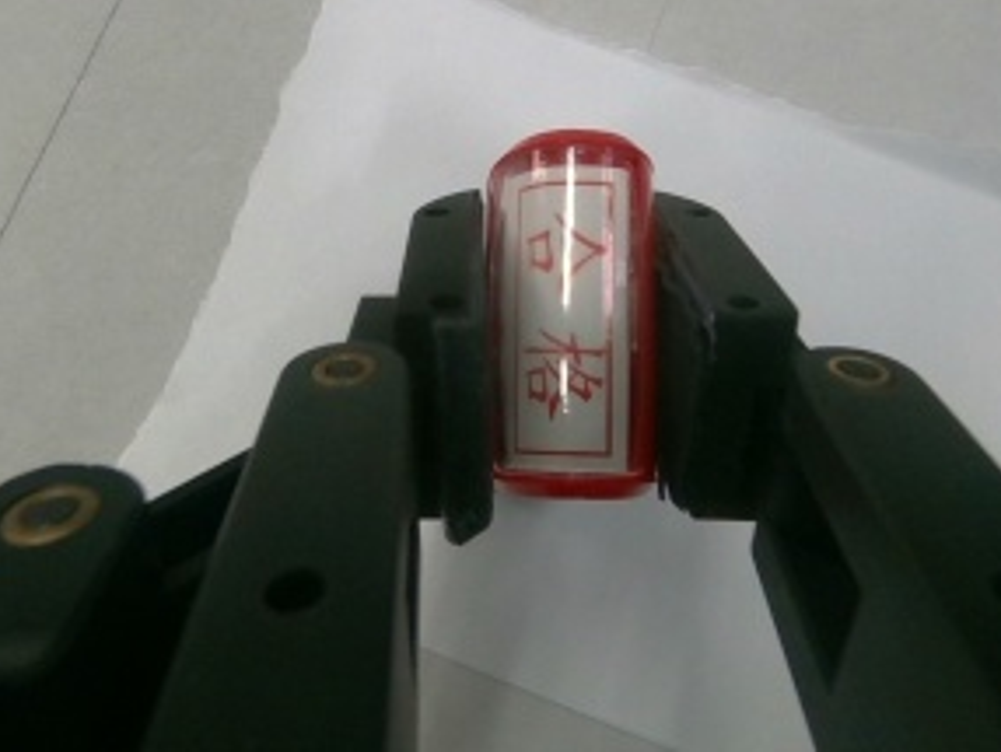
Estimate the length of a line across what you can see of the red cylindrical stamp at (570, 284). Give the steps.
True size ≈ 4.8 cm
Endpoints: (570, 131), (570, 494)
Apparent size = 494 − 131 = 363 px
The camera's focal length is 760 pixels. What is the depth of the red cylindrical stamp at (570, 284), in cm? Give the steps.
Distance = focal length × true size / apparent size = 760 × 4.8 / 363 = 10.0 cm
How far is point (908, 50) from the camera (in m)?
0.140
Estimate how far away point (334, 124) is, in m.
0.133
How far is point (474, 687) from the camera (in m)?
0.122
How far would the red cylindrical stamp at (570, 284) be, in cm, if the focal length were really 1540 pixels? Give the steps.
Distance = focal length × true size / apparent size = 1540 × 4.8 / 363 = 20.4 cm
